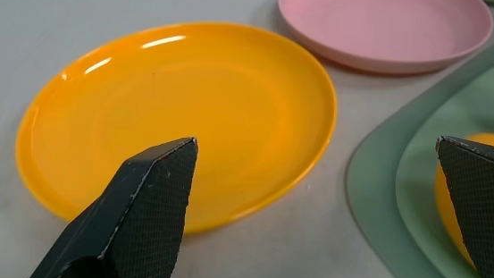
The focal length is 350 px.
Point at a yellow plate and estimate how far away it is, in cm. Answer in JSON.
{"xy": [238, 88], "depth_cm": 26.6}
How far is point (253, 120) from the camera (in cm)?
24.1
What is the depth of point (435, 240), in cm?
17.6
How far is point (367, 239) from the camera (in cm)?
17.8
